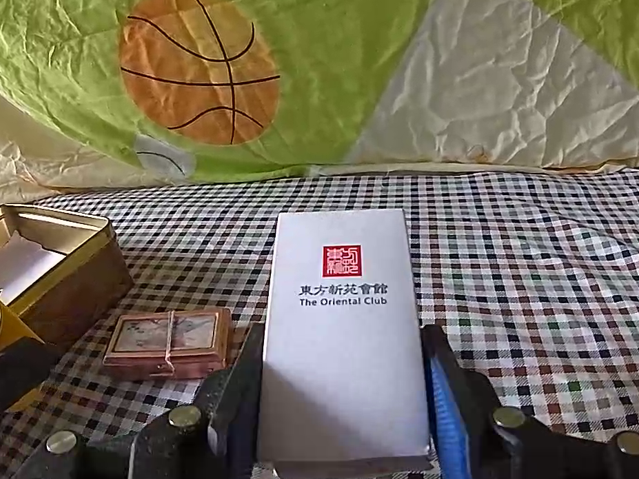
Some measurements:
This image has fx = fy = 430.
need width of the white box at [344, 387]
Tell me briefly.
Approximately 39 mm.
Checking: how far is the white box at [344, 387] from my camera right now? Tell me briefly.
About 96 mm from the camera.
